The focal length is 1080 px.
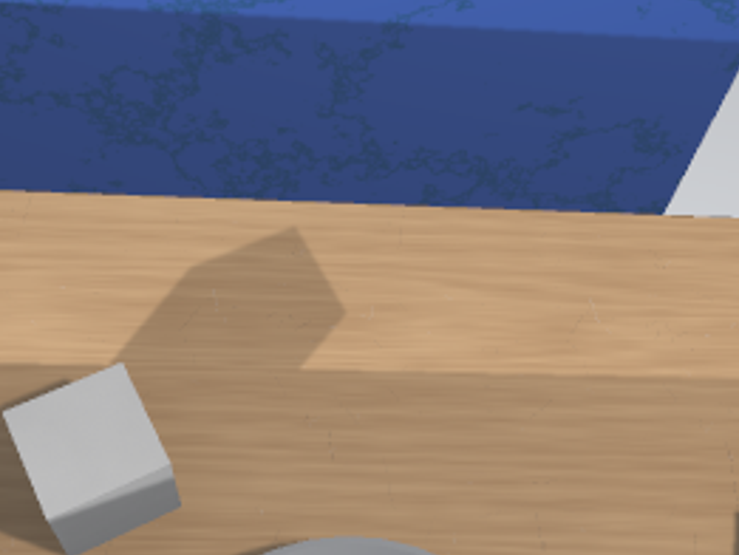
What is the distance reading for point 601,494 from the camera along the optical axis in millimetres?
481

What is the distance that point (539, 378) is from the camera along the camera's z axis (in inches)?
20.08

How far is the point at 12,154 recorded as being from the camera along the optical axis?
909 millimetres

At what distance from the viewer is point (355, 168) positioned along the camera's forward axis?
0.926 meters

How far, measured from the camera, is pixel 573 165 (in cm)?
92.2

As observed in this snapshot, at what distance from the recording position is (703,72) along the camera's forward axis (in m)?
0.823
